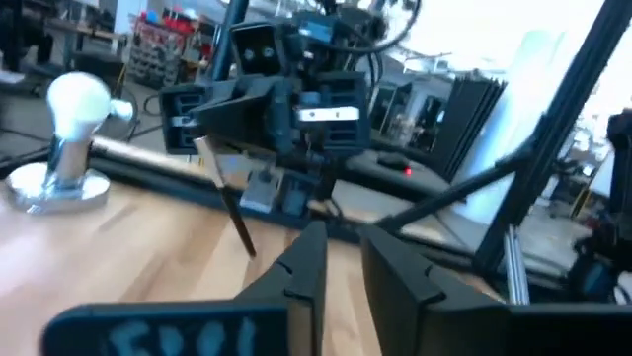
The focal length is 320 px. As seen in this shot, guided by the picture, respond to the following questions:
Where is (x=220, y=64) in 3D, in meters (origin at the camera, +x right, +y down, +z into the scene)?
(-0.250, -0.296, 0.812)

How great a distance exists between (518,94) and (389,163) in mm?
3311

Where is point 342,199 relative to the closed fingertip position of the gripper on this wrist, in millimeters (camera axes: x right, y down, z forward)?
(40, 21, 583)

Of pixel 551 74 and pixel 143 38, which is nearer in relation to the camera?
pixel 551 74

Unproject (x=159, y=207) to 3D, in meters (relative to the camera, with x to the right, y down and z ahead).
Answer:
(-0.217, 0.036, 0.434)

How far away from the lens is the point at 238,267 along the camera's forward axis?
0.366m

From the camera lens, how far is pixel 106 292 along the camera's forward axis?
27.5 centimetres

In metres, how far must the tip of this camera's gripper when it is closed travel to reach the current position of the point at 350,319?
0.267

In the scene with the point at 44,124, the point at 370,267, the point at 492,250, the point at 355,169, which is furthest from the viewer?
the point at 44,124

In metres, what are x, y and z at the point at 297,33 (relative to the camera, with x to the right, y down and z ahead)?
(-0.018, -0.123, 0.267)

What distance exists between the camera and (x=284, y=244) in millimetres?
447

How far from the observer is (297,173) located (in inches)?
19.37

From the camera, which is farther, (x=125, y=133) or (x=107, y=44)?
(x=107, y=44)

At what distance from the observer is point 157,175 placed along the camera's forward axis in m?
0.493

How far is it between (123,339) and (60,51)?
4.625 metres

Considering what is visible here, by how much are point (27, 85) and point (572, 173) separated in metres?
7.056

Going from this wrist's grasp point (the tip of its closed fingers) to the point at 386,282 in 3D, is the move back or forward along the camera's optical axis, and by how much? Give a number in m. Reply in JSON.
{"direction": "back", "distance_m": 0.032}

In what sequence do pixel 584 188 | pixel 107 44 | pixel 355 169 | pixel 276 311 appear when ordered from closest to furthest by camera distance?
pixel 276 311 < pixel 355 169 < pixel 107 44 < pixel 584 188

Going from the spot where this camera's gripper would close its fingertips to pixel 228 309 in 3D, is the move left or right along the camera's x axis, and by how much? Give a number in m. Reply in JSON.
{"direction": "left", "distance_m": 0.020}

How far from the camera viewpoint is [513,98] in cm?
345.3

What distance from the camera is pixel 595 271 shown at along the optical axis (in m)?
0.580

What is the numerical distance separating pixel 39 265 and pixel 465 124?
3748 mm

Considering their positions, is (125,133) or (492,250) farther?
(125,133)

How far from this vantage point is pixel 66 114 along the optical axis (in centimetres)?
34.7

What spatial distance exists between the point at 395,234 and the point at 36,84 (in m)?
4.046

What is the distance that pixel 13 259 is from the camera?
27.6 cm

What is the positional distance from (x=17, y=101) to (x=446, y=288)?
3.930 meters
